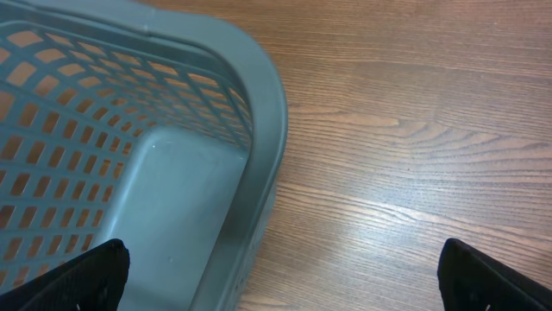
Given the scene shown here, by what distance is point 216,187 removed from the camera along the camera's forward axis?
1.380 feet

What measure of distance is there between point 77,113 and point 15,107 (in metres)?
0.058

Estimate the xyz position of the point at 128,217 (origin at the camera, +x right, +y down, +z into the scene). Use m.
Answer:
(-0.231, 0.095, 0.435)

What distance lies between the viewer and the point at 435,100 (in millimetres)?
401

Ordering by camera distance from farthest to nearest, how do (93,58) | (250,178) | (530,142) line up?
(530,142)
(93,58)
(250,178)

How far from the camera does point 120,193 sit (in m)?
0.434

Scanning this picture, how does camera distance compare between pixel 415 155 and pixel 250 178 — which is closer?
pixel 250 178

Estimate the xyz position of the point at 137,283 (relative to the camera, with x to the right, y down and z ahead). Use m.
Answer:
(-0.206, 0.188, 0.410)

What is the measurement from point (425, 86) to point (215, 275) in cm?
40.2

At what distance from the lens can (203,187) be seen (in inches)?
16.73

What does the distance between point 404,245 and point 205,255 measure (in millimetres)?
277

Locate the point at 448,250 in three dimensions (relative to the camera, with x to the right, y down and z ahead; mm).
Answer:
(56, 31, 90)

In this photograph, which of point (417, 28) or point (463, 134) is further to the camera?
point (417, 28)

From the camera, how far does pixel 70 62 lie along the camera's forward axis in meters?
0.278

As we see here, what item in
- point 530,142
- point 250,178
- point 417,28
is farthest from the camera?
point 417,28

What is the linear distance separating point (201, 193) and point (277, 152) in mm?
312

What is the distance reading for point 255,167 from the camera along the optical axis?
0.454ft

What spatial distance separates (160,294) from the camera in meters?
0.402

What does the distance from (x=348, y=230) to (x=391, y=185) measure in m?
0.086

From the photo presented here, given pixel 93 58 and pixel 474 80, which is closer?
pixel 93 58

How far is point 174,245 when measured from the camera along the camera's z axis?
1.363ft

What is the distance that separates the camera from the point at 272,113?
14.3 centimetres

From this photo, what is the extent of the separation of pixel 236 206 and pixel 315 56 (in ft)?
1.214
